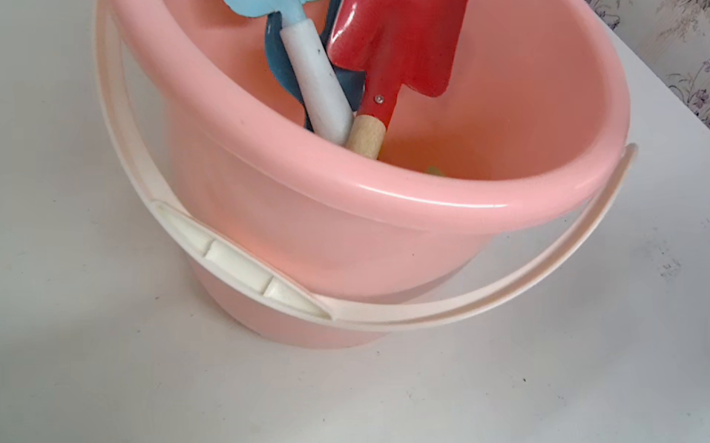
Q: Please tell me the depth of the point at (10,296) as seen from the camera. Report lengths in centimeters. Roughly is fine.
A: 28
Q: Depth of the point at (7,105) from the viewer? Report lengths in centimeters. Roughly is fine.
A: 34
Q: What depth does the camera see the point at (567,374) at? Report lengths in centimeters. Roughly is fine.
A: 34
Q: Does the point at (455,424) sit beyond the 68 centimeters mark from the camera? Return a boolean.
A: false
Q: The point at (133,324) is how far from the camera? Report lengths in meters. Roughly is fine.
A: 0.28
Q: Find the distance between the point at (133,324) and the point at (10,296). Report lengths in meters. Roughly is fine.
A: 0.06
